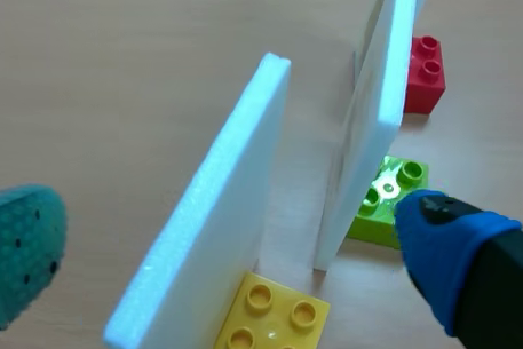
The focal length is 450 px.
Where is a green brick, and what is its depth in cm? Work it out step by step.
Position in the image: (401, 176)
Opposite edges: (372, 242), (409, 160)
Size in pixels = √((409 − 372)² + (242 − 160)²) = 90 px
Real size ≈ 3.8 cm
Distance = focal length × real size / size in pixels = 450 × 3.8 / 90 = 19.0 cm
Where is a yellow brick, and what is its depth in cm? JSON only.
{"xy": [269, 336], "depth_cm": 16.3}
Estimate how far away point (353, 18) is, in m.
0.258
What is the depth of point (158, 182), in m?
0.205
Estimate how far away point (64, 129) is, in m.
0.216
